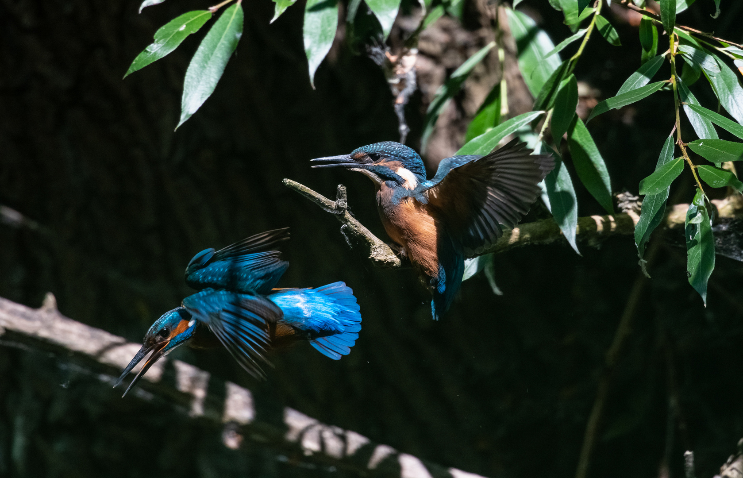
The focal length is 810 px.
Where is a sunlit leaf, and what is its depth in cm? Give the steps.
Position in the image: (652, 206)
Edges: (645, 273), (671, 135)
Size in the image = sqrt((671 - 645)^2 + (273 - 135)^2) = 140 px
Physical size: about 8.5 cm
Depth = focal length * physical size / size in the image = 810 * 8.5 / 140 = 49.2 cm
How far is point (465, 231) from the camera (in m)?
0.48
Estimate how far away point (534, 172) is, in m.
0.42
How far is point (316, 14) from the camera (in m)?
0.58
